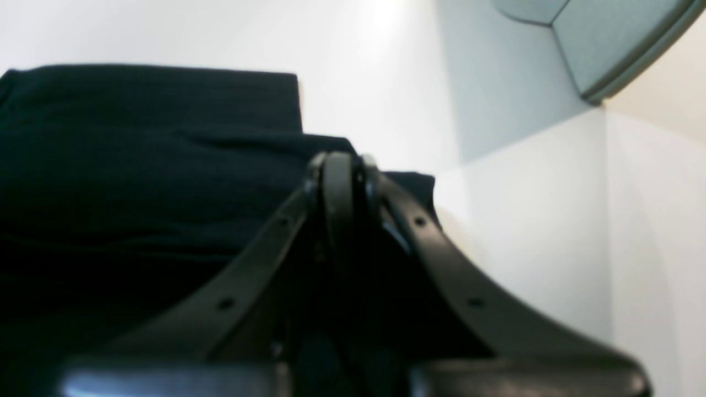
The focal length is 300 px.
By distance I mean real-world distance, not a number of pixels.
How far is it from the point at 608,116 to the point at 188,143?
348 millimetres

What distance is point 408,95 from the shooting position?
0.791 ft

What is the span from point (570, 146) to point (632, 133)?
0.08 m

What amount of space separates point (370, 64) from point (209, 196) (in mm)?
165

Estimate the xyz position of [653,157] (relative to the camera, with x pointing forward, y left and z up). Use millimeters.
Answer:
(261, -263, 36)

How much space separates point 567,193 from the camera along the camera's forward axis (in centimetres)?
22.6

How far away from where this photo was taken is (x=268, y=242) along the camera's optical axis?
0.08m

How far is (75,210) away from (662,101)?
48.9cm

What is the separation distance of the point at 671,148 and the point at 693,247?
0.10 meters

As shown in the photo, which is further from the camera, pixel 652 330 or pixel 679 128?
pixel 679 128

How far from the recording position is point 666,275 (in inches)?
8.23

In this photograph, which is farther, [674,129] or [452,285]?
[674,129]

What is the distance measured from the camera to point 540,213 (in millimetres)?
213

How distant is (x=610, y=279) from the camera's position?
19.9cm

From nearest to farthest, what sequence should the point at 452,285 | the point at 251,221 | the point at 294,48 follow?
the point at 452,285
the point at 251,221
the point at 294,48

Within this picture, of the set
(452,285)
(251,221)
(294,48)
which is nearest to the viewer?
(452,285)

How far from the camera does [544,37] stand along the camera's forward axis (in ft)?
1.01

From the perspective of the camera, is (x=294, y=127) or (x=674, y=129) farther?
(x=674, y=129)

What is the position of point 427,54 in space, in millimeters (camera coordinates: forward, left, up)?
(267, -65, 127)

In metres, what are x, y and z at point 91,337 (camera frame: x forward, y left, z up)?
(0.134, 0.118, -0.062)

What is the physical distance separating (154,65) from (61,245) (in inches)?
5.15

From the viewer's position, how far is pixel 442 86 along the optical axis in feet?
0.83

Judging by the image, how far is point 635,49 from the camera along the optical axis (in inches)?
9.03
